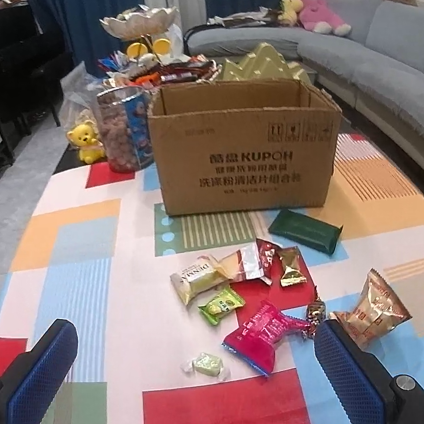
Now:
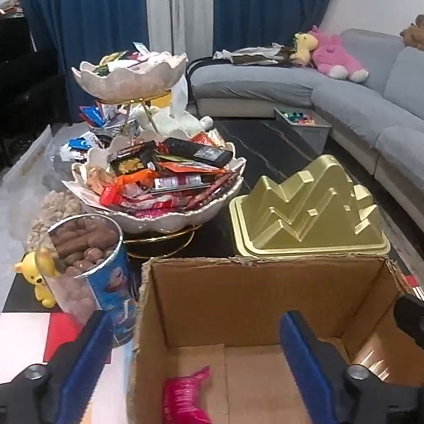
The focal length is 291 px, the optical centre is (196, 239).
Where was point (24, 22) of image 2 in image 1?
[28, 9]
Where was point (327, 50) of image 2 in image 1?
[311, 10]
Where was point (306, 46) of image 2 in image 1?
[292, 8]
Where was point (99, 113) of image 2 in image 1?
[115, 62]
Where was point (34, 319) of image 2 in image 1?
[78, 170]
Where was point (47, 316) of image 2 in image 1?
[88, 167]
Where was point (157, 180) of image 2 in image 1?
[162, 76]
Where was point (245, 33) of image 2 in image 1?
[235, 1]
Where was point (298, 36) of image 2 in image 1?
[283, 0]
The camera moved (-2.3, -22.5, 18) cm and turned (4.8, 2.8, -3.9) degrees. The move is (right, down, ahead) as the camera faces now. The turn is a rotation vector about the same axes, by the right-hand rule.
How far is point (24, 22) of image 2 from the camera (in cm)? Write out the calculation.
In image 1: (28, 9)
Lens distortion: too large to triangulate
Estimated depth ≈ 163.4 cm
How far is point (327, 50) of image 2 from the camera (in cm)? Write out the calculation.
In image 1: (311, 10)
Lens distortion: too large to triangulate
Estimated depth ≈ 173.9 cm
